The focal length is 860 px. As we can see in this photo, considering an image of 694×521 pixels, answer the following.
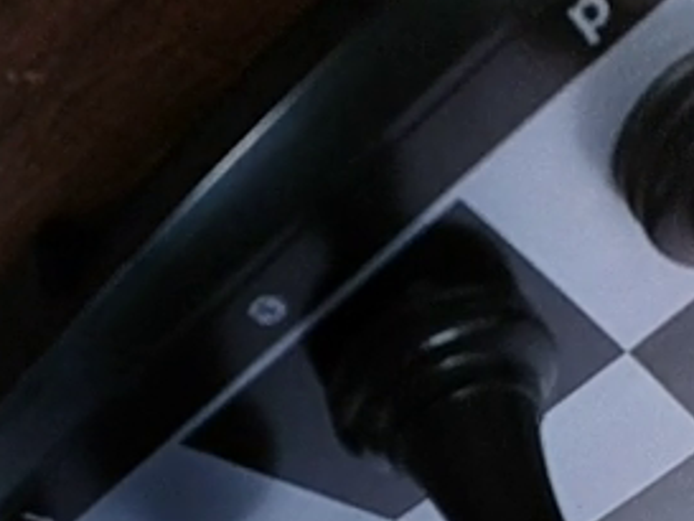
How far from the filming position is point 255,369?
0.068 m

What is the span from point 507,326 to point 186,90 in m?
0.031

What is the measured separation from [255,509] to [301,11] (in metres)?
0.047

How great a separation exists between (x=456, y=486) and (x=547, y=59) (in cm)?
3.0

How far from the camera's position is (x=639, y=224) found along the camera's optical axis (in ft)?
0.233

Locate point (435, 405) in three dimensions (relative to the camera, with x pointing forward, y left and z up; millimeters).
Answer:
(63, -7, -11)

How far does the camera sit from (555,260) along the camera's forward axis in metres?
0.070

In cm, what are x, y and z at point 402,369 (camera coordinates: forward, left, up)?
(6.4, -0.4, -0.8)

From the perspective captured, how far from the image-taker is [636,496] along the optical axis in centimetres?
10.9

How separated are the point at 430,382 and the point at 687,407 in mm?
48

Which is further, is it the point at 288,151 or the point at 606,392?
the point at 606,392

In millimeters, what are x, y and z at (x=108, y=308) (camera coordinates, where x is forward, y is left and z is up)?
(60, 17, -3)

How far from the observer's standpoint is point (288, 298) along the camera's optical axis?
64mm

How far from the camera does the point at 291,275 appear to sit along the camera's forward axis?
0.063 m

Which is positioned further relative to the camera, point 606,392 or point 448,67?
point 606,392

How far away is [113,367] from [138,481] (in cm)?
1.5

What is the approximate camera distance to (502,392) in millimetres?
63

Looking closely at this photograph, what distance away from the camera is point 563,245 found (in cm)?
7.0

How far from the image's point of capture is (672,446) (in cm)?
10.1

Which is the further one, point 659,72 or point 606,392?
point 606,392

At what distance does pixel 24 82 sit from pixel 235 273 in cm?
2.3
